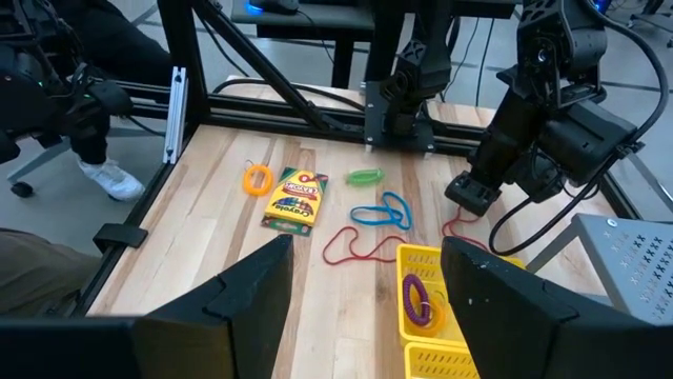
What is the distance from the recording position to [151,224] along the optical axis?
45.7 cm

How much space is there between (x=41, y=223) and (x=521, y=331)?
1.814m

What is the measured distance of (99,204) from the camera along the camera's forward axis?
1475 millimetres

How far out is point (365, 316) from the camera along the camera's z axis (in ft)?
1.310

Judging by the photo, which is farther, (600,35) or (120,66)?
(120,66)

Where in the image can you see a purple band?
[417, 297]

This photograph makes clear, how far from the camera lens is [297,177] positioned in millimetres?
531

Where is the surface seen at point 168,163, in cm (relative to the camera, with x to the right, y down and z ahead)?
(-26.4, -4.3, 53.6)

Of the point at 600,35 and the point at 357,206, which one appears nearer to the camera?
the point at 600,35

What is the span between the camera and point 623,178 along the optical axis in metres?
2.031

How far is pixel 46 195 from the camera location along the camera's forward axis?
4.870 ft

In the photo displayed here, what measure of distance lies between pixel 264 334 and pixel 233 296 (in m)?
0.017

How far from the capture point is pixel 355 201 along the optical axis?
52.2 centimetres

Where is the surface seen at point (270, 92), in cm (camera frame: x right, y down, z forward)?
(-13.3, -20.0, 69.0)

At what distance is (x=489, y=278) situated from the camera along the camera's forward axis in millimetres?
78

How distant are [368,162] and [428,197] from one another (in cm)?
11.7

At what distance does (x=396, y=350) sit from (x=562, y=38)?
359 millimetres

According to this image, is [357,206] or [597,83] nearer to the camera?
[597,83]
